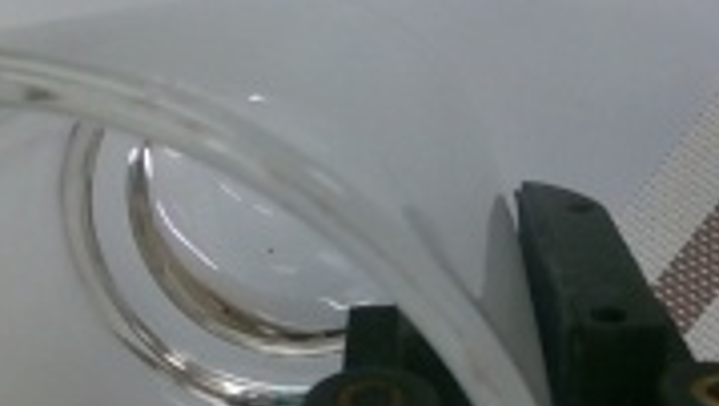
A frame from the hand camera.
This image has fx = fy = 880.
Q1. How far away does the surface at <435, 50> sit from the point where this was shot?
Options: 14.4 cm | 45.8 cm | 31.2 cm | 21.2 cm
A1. 21.2 cm

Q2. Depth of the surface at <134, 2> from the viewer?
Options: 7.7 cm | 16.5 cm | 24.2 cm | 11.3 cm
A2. 24.2 cm

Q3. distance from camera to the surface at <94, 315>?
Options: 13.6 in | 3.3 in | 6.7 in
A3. 6.7 in

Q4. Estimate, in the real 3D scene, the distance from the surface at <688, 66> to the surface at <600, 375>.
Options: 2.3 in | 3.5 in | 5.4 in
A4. 5.4 in

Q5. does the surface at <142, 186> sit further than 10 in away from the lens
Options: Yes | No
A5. No

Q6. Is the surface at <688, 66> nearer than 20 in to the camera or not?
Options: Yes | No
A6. Yes

